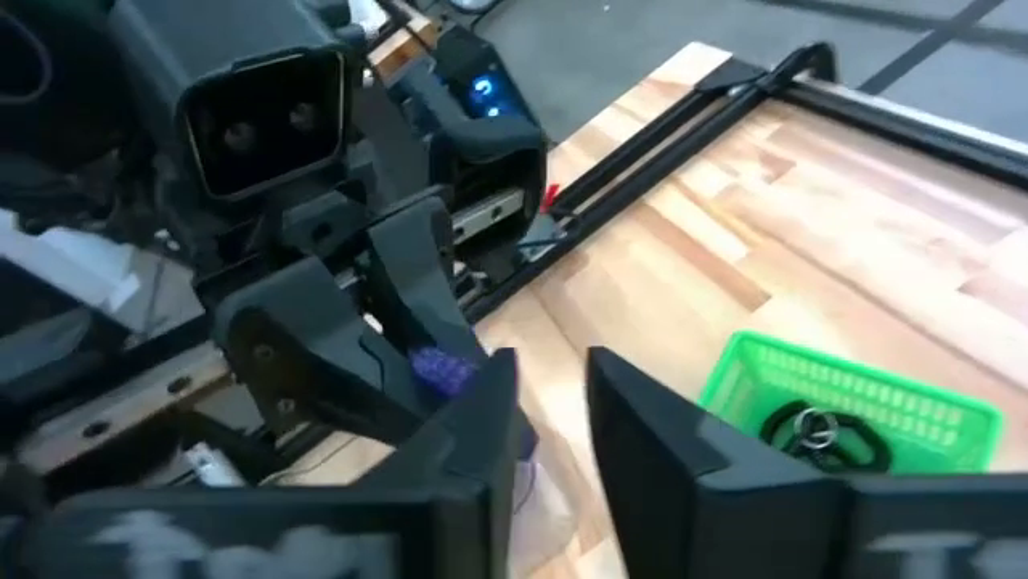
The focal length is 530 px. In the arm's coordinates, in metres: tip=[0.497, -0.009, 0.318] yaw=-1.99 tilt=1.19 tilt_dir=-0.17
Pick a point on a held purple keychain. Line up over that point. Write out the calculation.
Held purple keychain: pixel (442, 370)
Where the gripper would land: below the picture
Offset right in the picture: about -0.036 m
Offset up in the picture: about 0.016 m
Picture right, in the arm's axes = (cos(yaw), sin(yaw)) = (cos(-1.99), sin(-1.99)) = (-0.407, -0.913)
Picture up, in the arm's axes = (-sin(yaw), cos(yaw)) = (0.913, -0.407)
Move = offset right * picture right + offset up * picture up = -0.036 * (-0.407, -0.913) + 0.016 * (0.913, -0.407) = (0.029, 0.026) m
Goal = tip + move = (0.497, -0.009) + (0.029, 0.026) = (0.526, 0.017) m
Distance to move = sqrt(0.029^2 + 0.026^2) = 0.039 m
Lined up before the move (within 0.02 m)? 0.039 >= 0.02, so no
